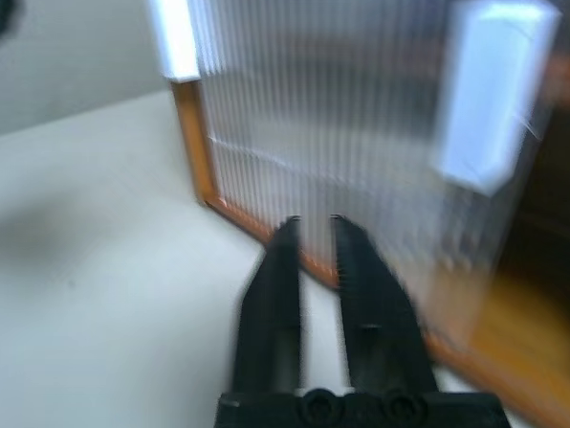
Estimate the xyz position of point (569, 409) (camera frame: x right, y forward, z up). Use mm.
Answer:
(141, 187, -97)

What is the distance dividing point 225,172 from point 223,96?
71 millimetres

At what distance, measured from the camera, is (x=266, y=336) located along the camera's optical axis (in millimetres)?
72

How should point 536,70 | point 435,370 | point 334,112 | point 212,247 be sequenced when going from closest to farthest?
point 435,370
point 536,70
point 334,112
point 212,247

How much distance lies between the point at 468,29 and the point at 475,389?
0.185m

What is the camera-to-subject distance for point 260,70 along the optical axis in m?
0.237

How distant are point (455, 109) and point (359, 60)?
55mm

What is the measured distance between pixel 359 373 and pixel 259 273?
1.19 inches

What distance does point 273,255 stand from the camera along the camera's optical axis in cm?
9.2

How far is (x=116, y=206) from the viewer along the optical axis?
0.387 m

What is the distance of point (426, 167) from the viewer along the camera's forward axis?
7.08 inches

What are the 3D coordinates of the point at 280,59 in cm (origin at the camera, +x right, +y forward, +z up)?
(-0.3, 22.1, 9.1)

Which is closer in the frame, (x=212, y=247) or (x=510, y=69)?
(x=510, y=69)

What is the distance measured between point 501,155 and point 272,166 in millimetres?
157

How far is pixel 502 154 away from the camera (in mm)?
150

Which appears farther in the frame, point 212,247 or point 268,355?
point 212,247

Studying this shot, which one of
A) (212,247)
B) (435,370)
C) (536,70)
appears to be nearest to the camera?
(435,370)

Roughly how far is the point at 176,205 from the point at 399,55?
27.6cm

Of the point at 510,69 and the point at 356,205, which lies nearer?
the point at 510,69

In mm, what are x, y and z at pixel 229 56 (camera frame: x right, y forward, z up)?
(-38, 252, 106)

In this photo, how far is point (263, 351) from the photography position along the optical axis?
7.1 cm

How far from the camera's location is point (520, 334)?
0.735ft

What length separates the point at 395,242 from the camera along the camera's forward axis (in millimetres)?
217
